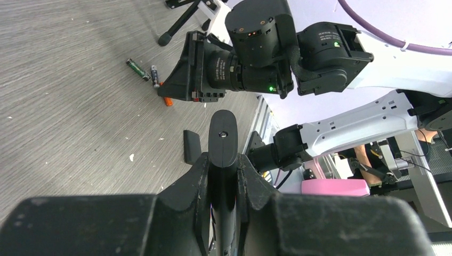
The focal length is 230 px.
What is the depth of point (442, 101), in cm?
35.2
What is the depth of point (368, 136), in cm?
43.1
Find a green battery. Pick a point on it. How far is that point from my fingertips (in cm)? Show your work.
Where the fingertips would meet: pixel (221, 157), depth ≈ 14.9 cm
Green battery: pixel (130, 63), depth ≈ 36.0 cm
Forward = object depth − fingertip depth = 36.0 − 14.9 = 21.1 cm
Right of the fingertips ≈ -14.6 cm
Down from the fingertips ≈ -12.0 cm
Straight-line distance = √(forward² + right² + down²) = √(21.1² + (-14.6)² + (-12.0)²) = 28.3 cm
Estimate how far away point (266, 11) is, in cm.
23.2
